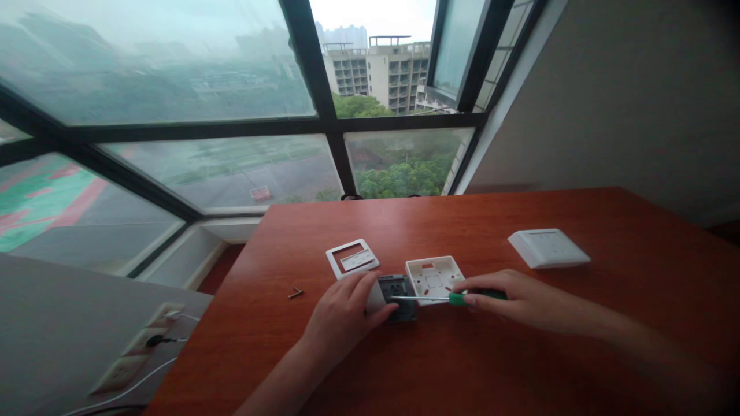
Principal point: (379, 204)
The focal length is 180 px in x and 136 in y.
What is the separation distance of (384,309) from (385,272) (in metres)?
0.091

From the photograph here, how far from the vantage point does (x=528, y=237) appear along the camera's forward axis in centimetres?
35.9

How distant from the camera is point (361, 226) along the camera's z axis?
1.437 ft

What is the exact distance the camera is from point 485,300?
0.222 meters

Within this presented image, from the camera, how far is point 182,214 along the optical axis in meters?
1.010

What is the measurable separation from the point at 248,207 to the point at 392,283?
1.085 m

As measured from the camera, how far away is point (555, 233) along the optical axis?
362 millimetres

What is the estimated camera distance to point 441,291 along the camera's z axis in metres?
0.315

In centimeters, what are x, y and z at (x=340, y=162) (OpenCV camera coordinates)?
(-16.0, -22.9, 74.8)

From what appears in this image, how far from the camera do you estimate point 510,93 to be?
0.514m

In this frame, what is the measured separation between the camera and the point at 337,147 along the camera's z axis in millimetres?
685

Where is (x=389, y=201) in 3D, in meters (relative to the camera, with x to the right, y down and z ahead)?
(0.030, -0.014, 0.525)

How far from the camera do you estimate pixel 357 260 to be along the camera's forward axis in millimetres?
365

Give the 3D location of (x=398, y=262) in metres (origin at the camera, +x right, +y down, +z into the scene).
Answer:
(0.038, 0.151, 0.358)

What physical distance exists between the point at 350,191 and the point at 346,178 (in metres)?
0.095
